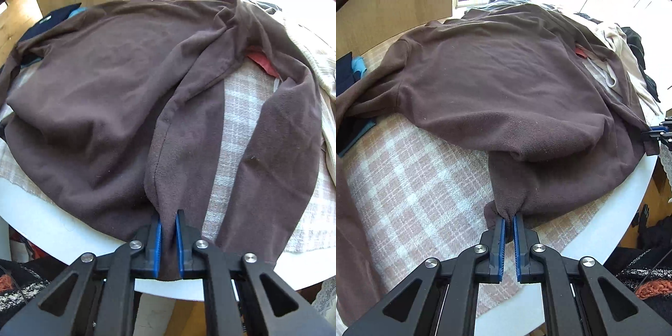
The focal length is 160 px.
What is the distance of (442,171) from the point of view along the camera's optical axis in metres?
0.174

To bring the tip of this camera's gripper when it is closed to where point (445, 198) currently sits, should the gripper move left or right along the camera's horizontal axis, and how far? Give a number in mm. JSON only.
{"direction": "left", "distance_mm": 70}

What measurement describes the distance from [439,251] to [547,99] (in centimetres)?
22.4

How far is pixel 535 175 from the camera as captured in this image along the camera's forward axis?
5.03 inches

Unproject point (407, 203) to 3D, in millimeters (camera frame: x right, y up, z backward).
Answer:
(-112, -40, -157)

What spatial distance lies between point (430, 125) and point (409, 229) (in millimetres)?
118

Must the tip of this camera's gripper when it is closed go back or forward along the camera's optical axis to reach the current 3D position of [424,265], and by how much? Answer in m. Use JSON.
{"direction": "back", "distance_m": 0.073}

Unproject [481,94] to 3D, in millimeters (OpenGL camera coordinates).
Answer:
(-26, 84, -168)

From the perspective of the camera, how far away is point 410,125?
0.562 ft

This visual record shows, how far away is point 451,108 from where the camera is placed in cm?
15.6

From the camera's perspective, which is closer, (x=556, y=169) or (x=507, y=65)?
(x=556, y=169)

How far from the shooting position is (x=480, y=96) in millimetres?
166

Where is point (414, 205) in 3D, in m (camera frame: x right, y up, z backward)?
(-0.102, -0.041, -0.159)

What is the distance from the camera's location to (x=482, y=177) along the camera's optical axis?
7.00 inches

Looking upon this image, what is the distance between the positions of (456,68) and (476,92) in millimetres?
53

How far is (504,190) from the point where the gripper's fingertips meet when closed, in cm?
2.6

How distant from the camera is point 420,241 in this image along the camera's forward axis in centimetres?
14.8

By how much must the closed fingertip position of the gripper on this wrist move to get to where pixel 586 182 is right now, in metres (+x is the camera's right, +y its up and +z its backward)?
(0.078, 0.025, -0.017)

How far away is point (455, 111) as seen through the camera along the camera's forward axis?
15.5 centimetres

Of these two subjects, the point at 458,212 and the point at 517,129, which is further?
the point at 458,212

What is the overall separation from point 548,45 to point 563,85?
0.322ft

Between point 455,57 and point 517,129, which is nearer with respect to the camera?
point 517,129

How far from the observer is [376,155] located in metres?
0.164

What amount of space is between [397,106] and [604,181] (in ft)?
0.869
